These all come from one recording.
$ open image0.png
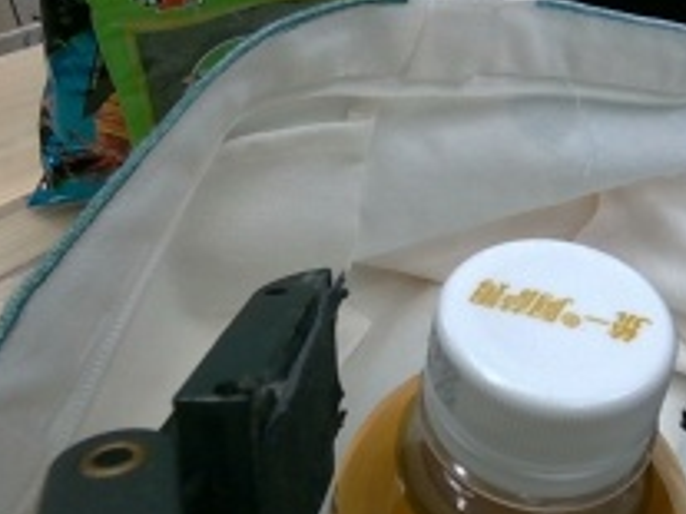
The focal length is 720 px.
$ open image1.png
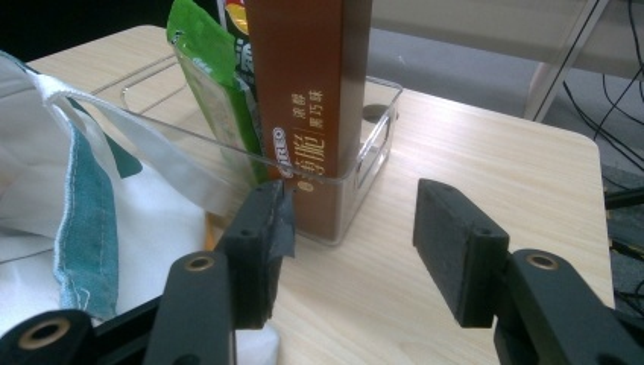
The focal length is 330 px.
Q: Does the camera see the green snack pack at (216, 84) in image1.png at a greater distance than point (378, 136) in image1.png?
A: no
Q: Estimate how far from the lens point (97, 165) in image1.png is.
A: I'd say 15.9 centimeters.
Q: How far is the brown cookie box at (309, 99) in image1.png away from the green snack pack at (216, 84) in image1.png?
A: Roughly 6.6 centimeters.
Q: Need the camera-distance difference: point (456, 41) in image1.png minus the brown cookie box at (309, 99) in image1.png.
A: It's 122.9 centimeters farther away.
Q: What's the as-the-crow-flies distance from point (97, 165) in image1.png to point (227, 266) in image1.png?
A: Somewhere around 13.3 centimeters.
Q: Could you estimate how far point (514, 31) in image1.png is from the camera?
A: Looks like 129.4 centimeters.
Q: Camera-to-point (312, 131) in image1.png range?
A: Somewhere near 20.4 centimeters.
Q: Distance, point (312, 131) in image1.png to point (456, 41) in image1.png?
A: 146.8 centimeters
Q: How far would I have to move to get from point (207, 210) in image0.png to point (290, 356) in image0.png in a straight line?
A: I'd say 13.8 centimeters.
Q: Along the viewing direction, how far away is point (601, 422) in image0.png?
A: I'd estimate 6.8 centimeters.
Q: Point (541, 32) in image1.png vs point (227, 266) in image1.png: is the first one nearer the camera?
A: no
